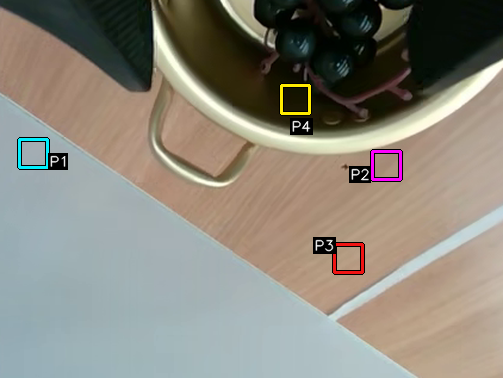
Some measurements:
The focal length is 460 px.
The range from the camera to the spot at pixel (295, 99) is 8.8 inches.
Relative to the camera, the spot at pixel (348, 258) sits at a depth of 14.3 inches.
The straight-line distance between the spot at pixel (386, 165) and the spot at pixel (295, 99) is 4.5 inches.
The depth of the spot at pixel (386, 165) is 12.2 inches.
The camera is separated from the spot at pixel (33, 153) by 11.5 inches.
